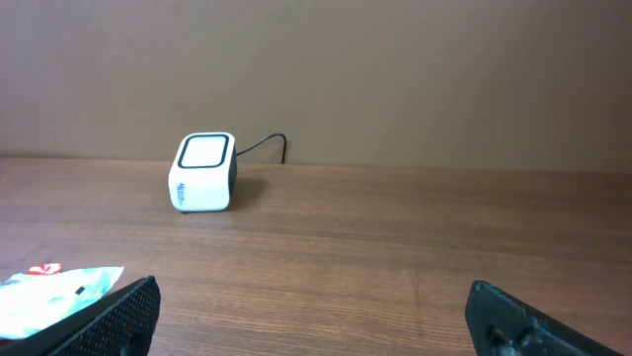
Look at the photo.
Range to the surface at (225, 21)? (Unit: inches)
21.3 in
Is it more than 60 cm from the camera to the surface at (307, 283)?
no
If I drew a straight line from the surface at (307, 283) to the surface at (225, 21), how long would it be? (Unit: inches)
17.7 in
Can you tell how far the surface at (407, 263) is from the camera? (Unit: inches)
14.8 in
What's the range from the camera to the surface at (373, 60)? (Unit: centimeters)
54.1 cm
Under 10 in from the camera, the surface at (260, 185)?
no
